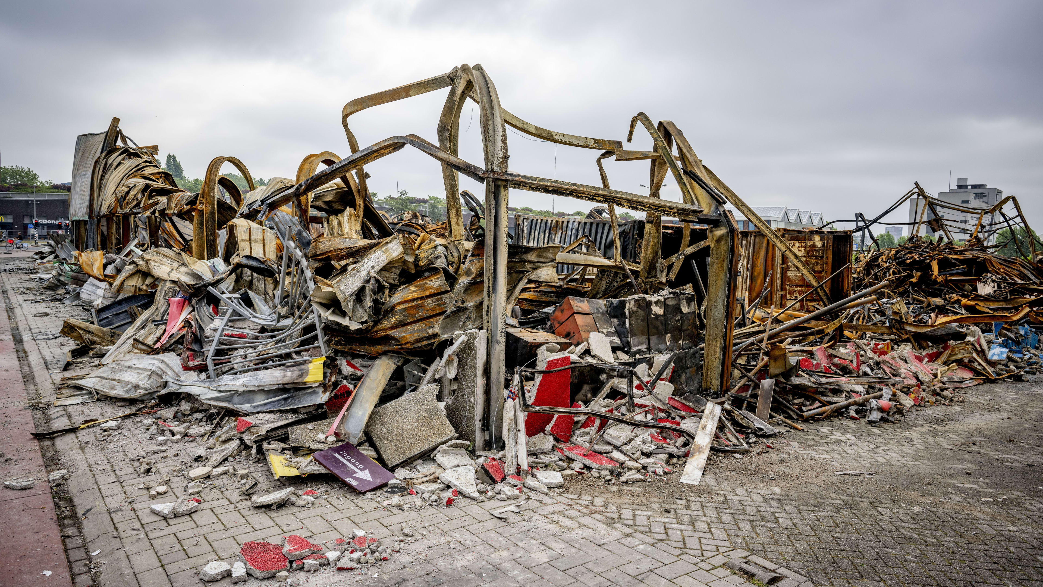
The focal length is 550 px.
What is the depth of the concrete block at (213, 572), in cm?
311.5
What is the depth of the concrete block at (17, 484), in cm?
425.4
